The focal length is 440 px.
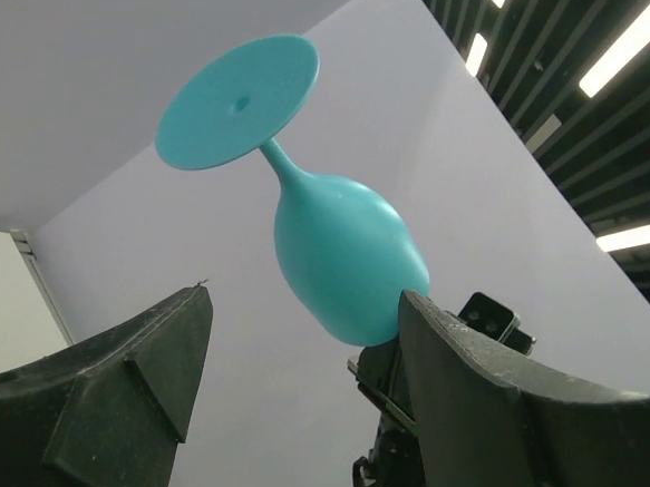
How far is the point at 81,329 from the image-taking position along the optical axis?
2.850ft

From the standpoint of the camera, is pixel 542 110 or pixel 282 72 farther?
pixel 542 110

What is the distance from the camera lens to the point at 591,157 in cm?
282.2

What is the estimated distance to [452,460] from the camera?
0.088m

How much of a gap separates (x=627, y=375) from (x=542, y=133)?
2.729 meters

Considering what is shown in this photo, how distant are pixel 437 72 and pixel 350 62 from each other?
17.2 cm

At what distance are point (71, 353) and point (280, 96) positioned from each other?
0.349 feet

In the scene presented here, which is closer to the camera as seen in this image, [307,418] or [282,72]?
[282,72]

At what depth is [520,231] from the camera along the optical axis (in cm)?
81.5

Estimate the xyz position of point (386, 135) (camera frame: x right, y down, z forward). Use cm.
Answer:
(11.9, -21.0, 85.3)

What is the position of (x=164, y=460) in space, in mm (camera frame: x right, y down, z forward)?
(-39, 53, 105)

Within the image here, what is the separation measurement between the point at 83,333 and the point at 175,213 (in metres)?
0.309

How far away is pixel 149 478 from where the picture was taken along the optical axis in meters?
0.095

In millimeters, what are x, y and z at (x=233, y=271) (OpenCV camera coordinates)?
(-177, 54, 842)

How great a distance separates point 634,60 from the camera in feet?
6.703

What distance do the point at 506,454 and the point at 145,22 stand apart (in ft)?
2.453

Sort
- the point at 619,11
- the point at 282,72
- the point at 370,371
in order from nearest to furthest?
the point at 282,72
the point at 370,371
the point at 619,11

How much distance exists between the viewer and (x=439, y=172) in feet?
2.748

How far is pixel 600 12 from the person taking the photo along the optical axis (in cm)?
209.5

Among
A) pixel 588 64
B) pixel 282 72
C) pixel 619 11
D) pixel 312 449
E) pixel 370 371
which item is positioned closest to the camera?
pixel 282 72

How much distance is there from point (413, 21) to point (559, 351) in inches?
26.98

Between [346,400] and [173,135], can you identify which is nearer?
[173,135]

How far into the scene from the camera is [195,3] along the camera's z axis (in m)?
0.669
